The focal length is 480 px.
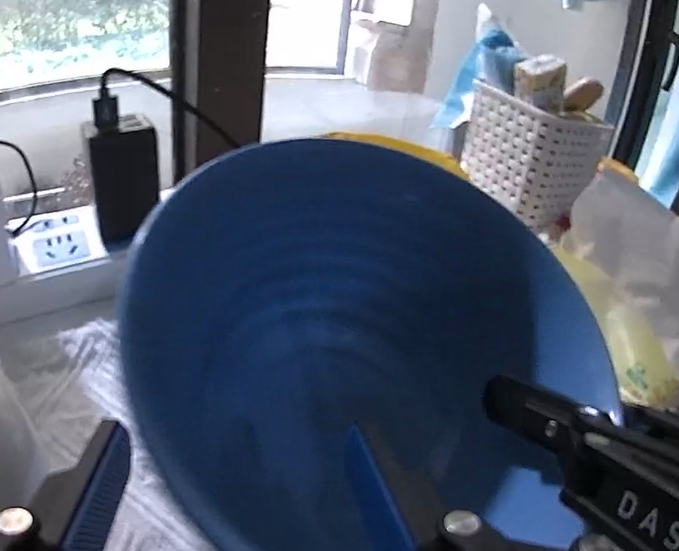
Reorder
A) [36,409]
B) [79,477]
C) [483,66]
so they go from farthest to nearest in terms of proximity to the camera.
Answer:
[483,66] > [36,409] > [79,477]

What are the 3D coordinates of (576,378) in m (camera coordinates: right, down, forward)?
(0.092, 0.036, 0.161)

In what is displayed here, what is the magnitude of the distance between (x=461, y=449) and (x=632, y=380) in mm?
96

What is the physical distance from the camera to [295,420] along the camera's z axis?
17.2 cm

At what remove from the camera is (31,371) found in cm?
19.0

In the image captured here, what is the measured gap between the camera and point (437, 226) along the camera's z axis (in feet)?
0.641

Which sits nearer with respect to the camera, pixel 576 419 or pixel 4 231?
pixel 576 419

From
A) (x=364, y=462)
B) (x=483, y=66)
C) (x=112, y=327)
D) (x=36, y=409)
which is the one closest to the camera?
(x=364, y=462)

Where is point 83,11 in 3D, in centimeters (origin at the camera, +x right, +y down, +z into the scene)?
(-23.1, -26.8, 36.1)

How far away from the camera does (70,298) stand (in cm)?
22.5

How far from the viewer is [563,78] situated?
313 mm

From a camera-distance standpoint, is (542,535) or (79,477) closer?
(79,477)

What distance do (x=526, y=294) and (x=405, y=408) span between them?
0.068m

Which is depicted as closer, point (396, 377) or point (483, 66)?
point (396, 377)

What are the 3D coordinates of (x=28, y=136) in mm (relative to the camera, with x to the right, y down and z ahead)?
(-317, -156, 405)

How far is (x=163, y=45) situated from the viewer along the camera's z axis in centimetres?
40.9

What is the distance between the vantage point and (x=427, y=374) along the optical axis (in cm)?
19.6

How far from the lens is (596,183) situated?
257 millimetres

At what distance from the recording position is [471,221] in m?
0.191

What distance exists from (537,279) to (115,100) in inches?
8.43

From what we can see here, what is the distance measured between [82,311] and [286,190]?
5.44 inches

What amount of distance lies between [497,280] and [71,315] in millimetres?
212

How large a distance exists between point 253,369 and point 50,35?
410 mm
